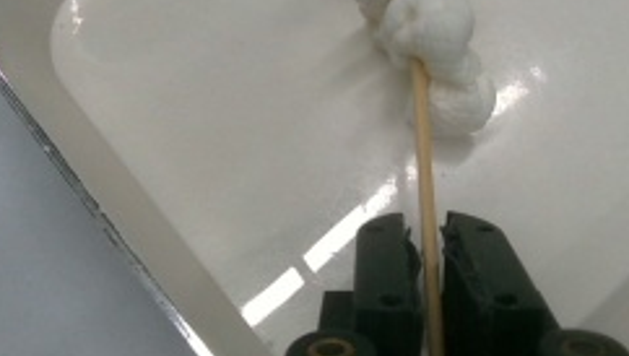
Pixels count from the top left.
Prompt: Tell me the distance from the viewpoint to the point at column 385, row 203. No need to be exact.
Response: 5 inches

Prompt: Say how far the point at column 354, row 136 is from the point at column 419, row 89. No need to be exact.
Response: 1 inch

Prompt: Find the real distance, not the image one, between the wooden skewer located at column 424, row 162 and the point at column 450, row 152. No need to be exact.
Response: 1 inch

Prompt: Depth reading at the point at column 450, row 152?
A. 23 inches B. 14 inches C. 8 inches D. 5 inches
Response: D.

